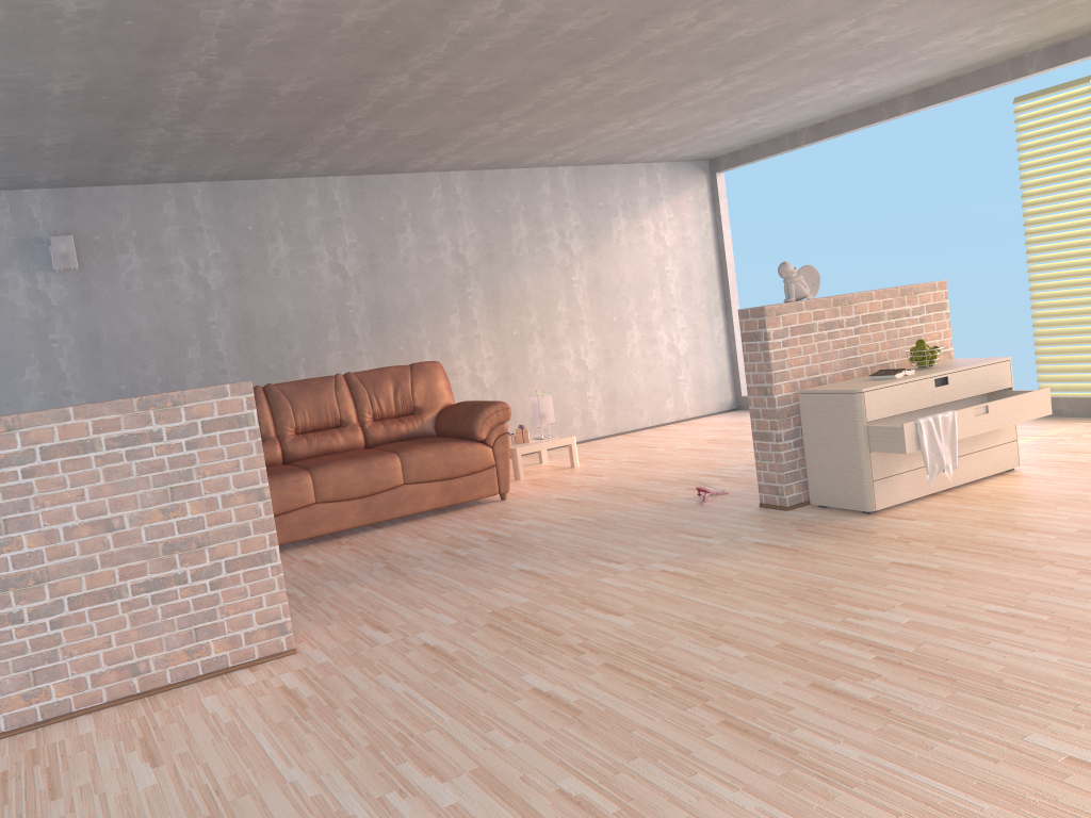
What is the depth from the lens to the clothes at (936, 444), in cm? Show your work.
Opposite edges: (934, 414), (948, 481)
Physical span parallel to the image plane ≈ 32.5 cm
Apparent span = √((948 - 934)² + (481 - 414)²) = 68 px
Focal length ≈ 940 px
Distance = focal length × physical span / apparent span = 940 × 32.5 / 68 = 449.3 cm
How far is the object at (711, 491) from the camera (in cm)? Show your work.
Opposite edges: (696, 485), (727, 494)
Physical span parallel to the image plane ≈ 19.1 cm
Apparent span = √((727 - 696)² + (494 - 485)²) = 32 px
Distance = focal length × physical span / apparent span = 940 × 19.1 / 32 = 561.1 cm
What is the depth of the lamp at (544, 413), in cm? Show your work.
Opposite edges: (540, 392), (546, 439)
Physical span parallel to the image plane ≈ 36.3 cm
Apparent span = √((546 - 540)² + (439 - 392)²) = 47 px
Distance = focal length × physical span / apparent span = 940 × 36.3 / 47 = 726.0 cm
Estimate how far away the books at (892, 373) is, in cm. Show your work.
Opposite edges: (870, 374), (915, 372)
Physical span parallel to the image plane ≈ 23.0 cm
Apparent span = √((915 - 870)² + (374 - 372)²) = 45 px
Distance = focal length × physical span / apparent span = 940 × 23.0 / 45 = 480.4 cm
